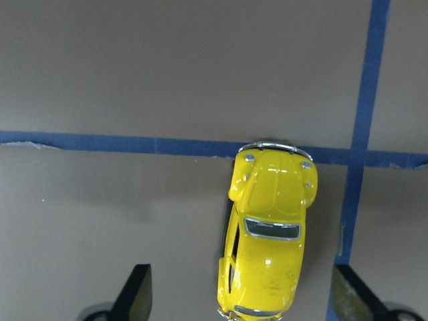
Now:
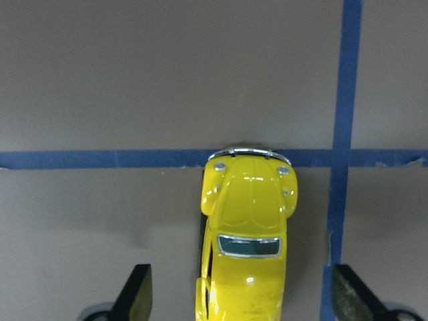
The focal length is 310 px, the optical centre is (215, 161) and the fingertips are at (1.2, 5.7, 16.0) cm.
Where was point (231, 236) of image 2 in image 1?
[256, 220]
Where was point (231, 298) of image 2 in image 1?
[253, 274]
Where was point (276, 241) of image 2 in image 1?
[296, 227]
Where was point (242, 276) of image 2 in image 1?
[264, 255]
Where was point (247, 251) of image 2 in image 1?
[270, 233]
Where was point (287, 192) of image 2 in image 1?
[308, 185]
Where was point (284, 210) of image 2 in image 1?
[304, 201]
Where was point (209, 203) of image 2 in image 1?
[237, 190]
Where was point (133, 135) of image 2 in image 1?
[172, 125]
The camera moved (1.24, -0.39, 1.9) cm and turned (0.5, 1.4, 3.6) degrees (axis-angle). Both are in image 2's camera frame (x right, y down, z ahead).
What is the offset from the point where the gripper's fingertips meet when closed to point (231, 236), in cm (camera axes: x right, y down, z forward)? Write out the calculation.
In image 1: (256, 220)
Lens distortion: small
Without the rotation = (256, 220) rotated by (-0.5, -1.4, -3.6) degrees = (252, 220)
Disparity in x = 252 - 231 = 21 px
Pixels from centre = 252 - 215 = 37 px
Depth = (focal length * move right - pixels from centre * move ahead) / disparity = (310 * 1.24 - 37 * 1.9) / 21 = (384.4 - 70.3) / 21 = 314.1 / 21 = 15.0 cm
Right of the camera = (x - centre x) * depth / focal length = (231 - 215) * 15.0 / 310 = 0.8 cm
Down from the camera = (y - centre y) * depth / focal length = (236 - 161) * 15.0 / 310 = 3.6 cm
From the fingertips = (right, down, depth) - fingertips = (0.8, 3.6, 15.0) - (1.2, 5.7, 16.0) = (-0.4, -2.1, -1.0) cm
If I closed now, would that point be between the fingertips? no
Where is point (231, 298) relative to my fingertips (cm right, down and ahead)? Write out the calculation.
In image 1: (253, 274)
Lens distortion: small
Without the rotation = (253, 274) rotated by (-0.5, -1.4, -3.6) degrees = (253, 274)
Disparity in y = 274 - 298 = -24 px
Pixels from centre = 274 - 161 = 113 px
Depth = (focal length * move down - pixels from centre * move ahead) / disparity = (310 * (-0.39) - 113 * 1.9) / (-24) = (-120.9 - 214.7) / (-24) = -335.6 / (-24) = 14.0 cm
Right of the camera = (x - centre x) * depth / focal length = (231 - 215) * 14.0 / 310 = 0.7 cm
Down from the camera = (y - centre y) * depth / focal length = (298 - 161) * 14.0 / 310 = 6.2 cm
From the fingertips = (right, down, depth) - fingertips = (0.7, 6.2, 14.0) - (1.2, 5.7, 16.0) = (-0.5, 0.5, -2.0) cm
If I closed now, would that point be between the fingertips? yes
